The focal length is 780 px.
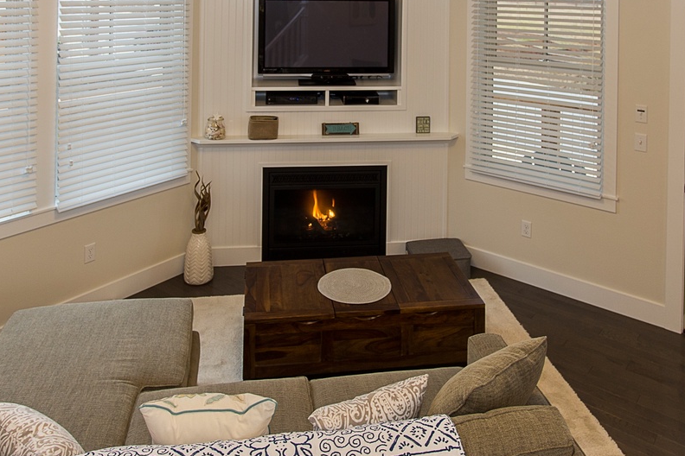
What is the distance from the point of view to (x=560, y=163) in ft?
16.0

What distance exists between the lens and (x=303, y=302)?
12.3ft

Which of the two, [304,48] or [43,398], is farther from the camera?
[304,48]

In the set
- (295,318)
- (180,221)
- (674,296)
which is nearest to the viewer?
(295,318)

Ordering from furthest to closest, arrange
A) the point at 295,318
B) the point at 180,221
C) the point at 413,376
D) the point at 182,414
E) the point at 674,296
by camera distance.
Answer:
the point at 180,221 → the point at 674,296 → the point at 295,318 → the point at 413,376 → the point at 182,414

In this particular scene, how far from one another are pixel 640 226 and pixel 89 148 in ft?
10.7

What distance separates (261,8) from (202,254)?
1669 millimetres

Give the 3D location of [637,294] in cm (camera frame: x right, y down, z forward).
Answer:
(177, 39, 465)

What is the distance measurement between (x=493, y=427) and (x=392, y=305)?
1.70m

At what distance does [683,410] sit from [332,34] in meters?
3.13

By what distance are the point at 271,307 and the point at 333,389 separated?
0.93 metres

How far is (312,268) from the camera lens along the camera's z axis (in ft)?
13.7

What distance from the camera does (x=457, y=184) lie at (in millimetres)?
5492

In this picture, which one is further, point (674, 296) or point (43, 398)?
point (674, 296)

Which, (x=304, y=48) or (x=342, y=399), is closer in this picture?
(x=342, y=399)

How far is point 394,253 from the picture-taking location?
18.3ft

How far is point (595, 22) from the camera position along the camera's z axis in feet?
15.0

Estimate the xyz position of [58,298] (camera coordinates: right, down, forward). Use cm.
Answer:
(-163, 40, 453)

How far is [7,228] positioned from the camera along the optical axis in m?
4.14

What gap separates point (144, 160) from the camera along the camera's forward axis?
4898mm

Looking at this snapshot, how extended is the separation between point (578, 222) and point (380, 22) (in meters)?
1.87

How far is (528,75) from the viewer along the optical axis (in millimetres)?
4940

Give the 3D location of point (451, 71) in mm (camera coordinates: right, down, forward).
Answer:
(762, -1093, 5345)
